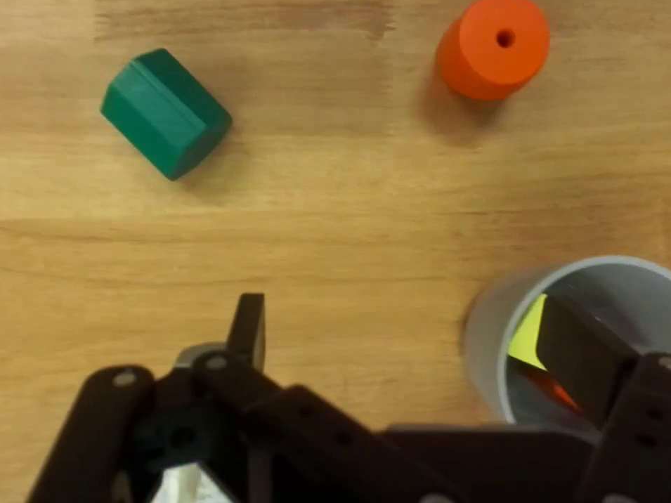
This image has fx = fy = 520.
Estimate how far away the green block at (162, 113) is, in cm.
20.6
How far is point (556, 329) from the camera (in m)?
0.15
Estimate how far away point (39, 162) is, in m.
0.23
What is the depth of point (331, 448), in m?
0.08
